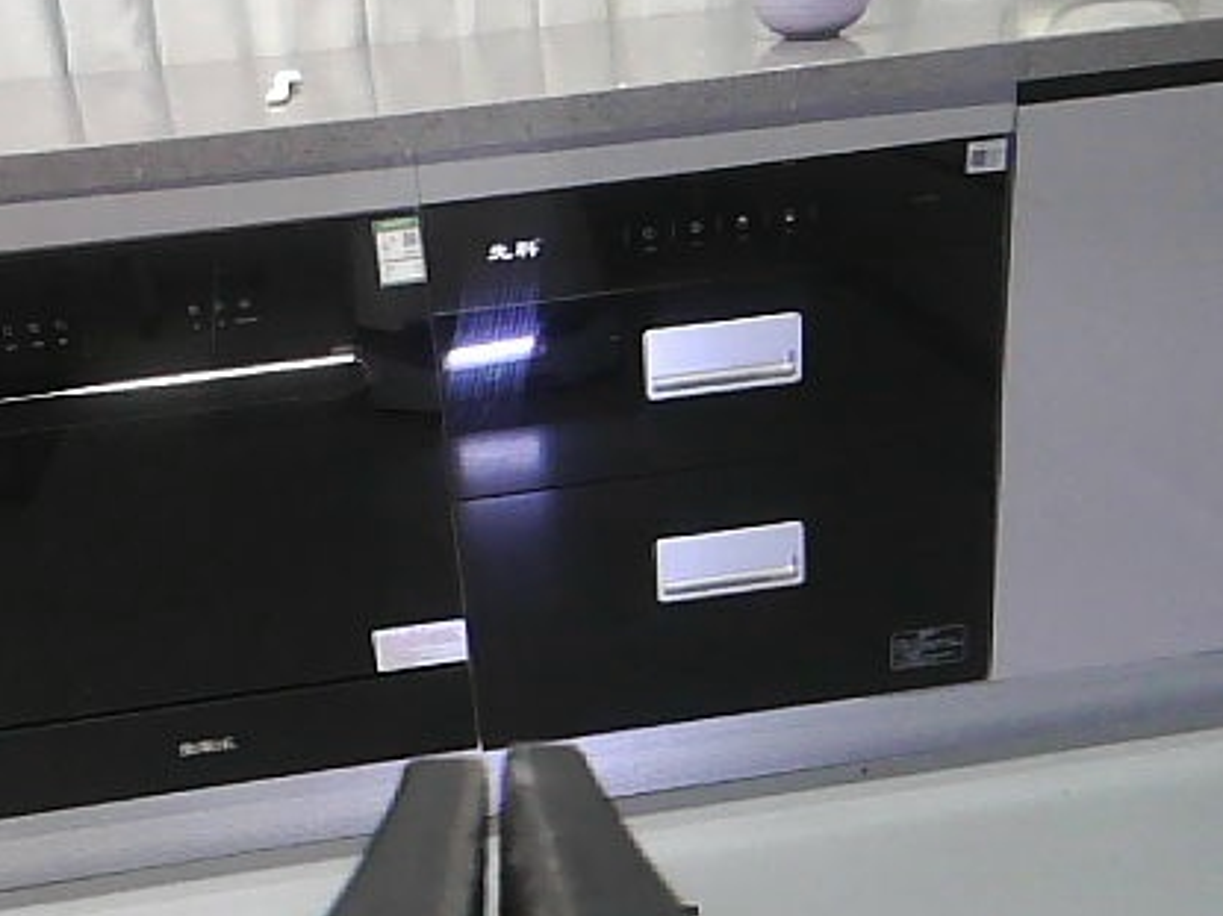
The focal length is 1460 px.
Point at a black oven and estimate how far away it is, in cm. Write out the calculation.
Pixel: (723, 381)
Endpoints: (452, 474), (997, 411)
Apparent span = sqrt((997 - 452)**2 + (474 - 411)**2) = 549 px
Physical span ~ 57.6 cm
Distance = focal length * physical span / apparent span = 1460 * 57.6 / 549 = 153.2 cm
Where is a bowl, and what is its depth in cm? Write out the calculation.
Pixel: (800, 4)
Endpoints: (755, 4), (867, 4)
Apparent span = 867 - 755 = 112 px
Physical span ~ 11.2 cm
Distance = focal length * physical span / apparent span = 1460 * 11.2 / 112 = 146.0 cm
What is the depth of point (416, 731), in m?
1.617
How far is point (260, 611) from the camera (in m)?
1.531
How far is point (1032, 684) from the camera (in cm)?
169.2
